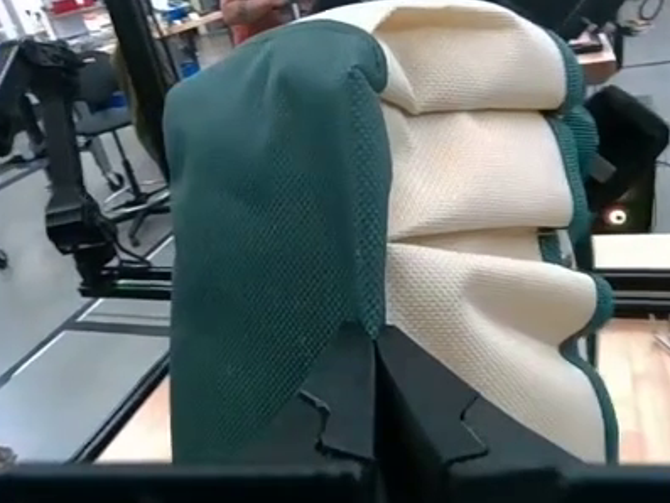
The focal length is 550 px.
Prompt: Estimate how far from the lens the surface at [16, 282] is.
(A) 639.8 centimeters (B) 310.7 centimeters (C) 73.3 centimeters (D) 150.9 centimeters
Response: B

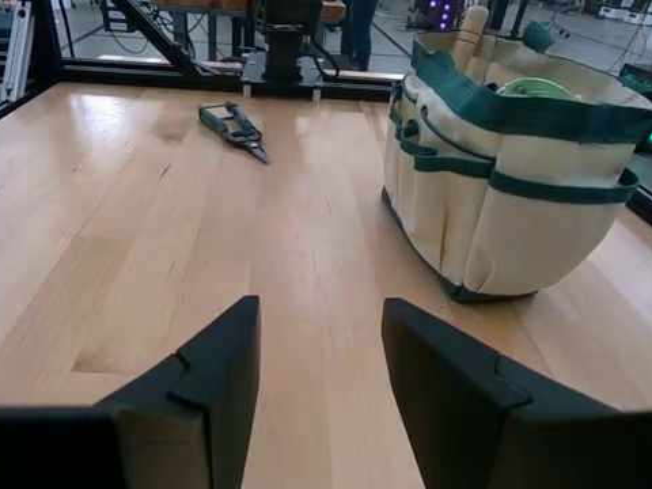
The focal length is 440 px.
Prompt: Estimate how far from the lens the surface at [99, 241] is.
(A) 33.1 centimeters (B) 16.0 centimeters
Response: A

